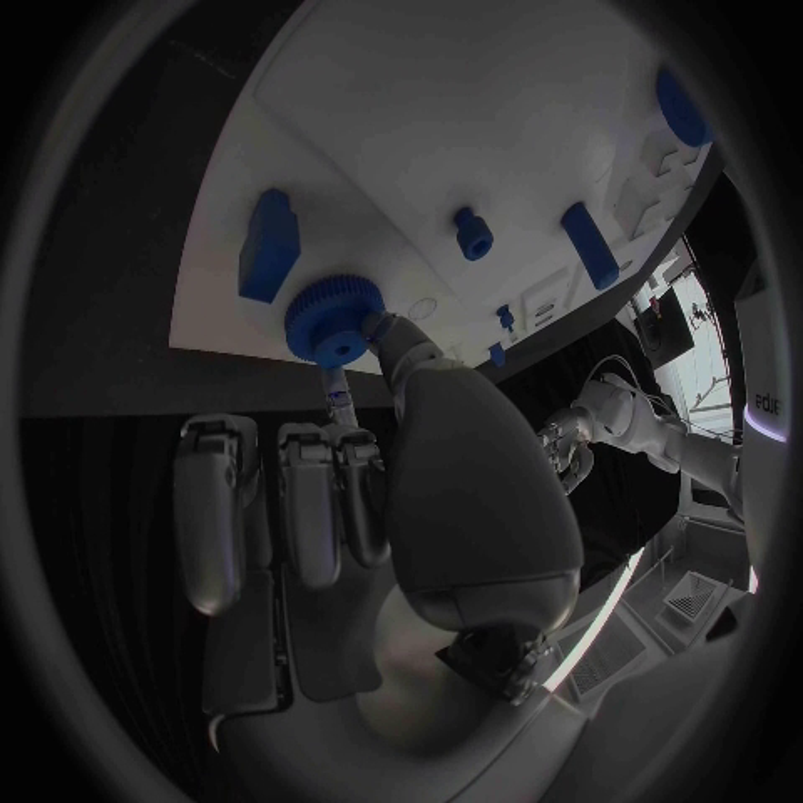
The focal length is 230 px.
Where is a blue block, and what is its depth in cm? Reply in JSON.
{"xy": [268, 246], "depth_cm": 4.9}
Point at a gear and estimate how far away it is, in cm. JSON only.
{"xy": [333, 320], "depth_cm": 11.0}
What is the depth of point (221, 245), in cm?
6.2
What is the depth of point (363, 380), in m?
0.253
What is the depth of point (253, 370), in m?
0.151
